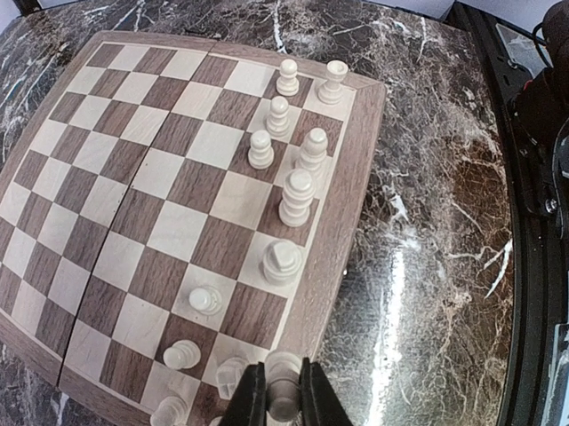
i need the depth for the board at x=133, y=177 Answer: 18.5 cm.
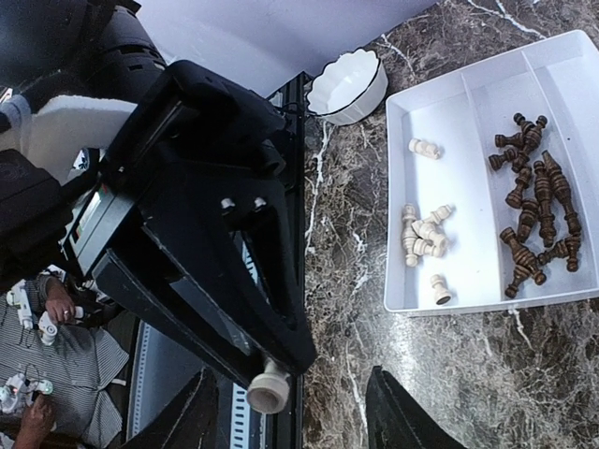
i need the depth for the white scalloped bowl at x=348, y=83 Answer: 49.3 cm.
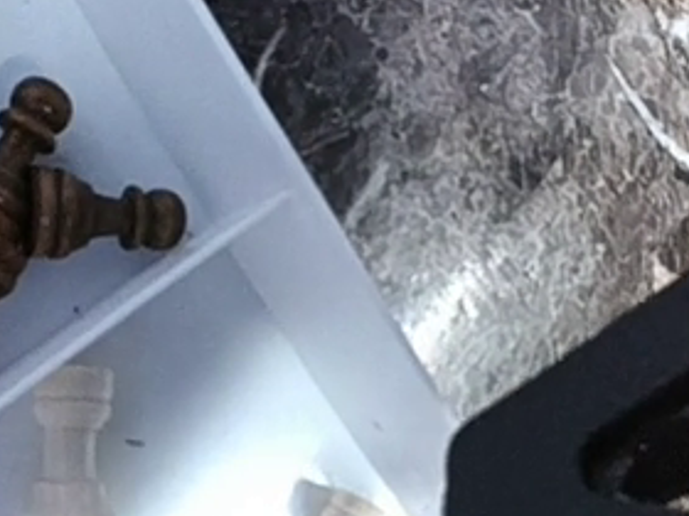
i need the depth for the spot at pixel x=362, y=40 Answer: 17.8 cm.
